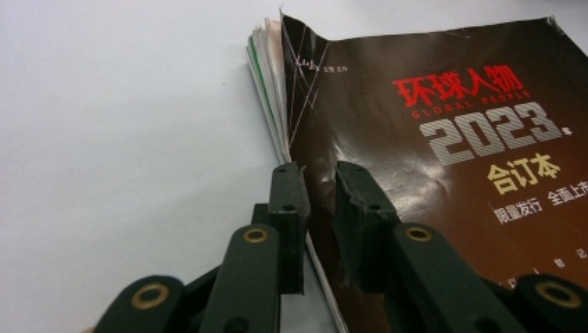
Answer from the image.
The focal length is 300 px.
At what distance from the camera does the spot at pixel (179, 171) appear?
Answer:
about 0.116 m
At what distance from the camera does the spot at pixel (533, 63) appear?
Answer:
about 0.175 m
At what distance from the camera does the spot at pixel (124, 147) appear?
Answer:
about 0.117 m
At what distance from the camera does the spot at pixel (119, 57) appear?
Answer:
about 0.138 m
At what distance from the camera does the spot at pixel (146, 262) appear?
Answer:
about 0.099 m
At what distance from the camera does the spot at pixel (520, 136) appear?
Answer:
about 0.139 m
